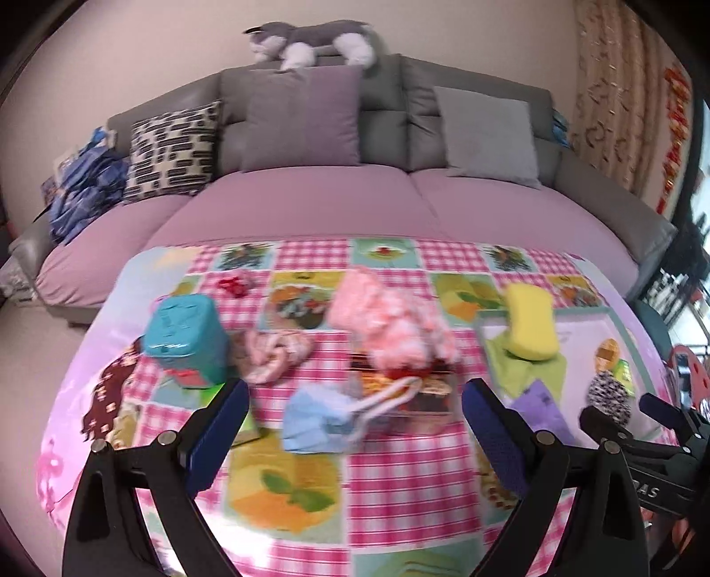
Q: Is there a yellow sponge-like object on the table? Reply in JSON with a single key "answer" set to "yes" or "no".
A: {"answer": "yes"}
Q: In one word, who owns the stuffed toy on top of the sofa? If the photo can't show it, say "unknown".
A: unknown
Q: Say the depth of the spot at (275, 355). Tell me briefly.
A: Estimated at 0.285 m.
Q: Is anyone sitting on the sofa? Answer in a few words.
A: No, nobody is.
